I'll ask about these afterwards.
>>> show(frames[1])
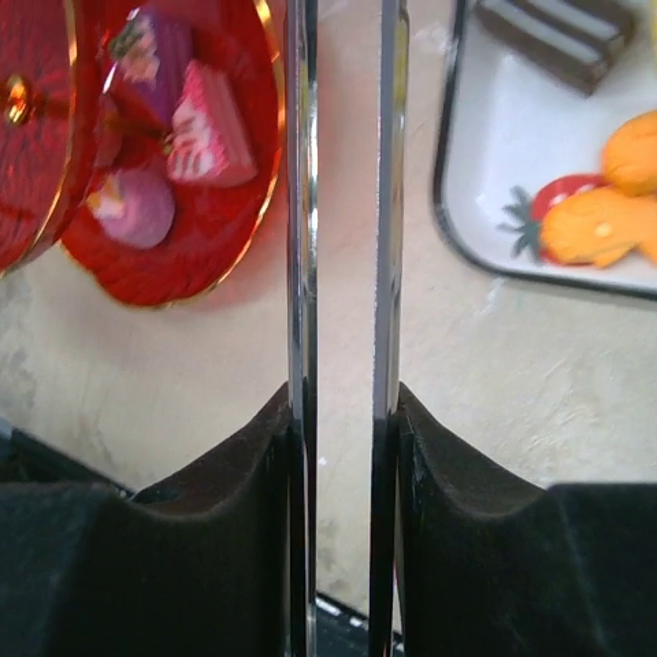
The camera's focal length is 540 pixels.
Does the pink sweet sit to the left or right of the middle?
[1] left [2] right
[1]
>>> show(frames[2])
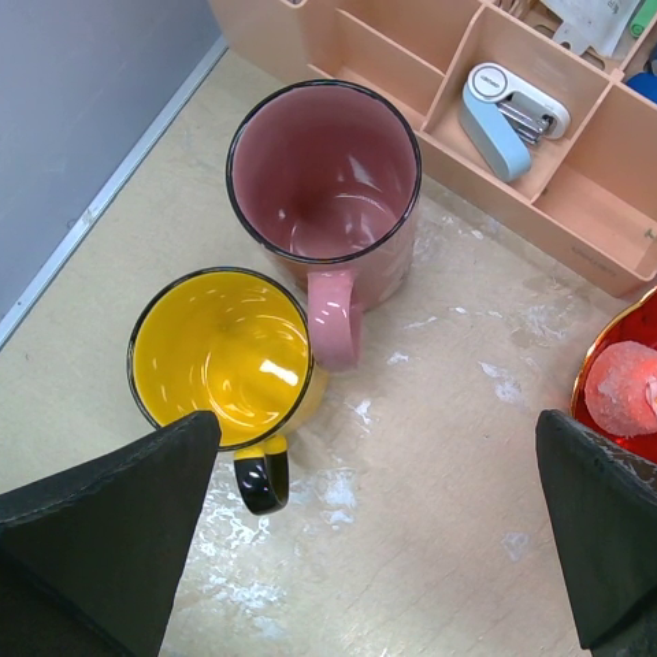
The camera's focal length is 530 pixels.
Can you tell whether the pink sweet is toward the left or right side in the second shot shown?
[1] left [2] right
[2]
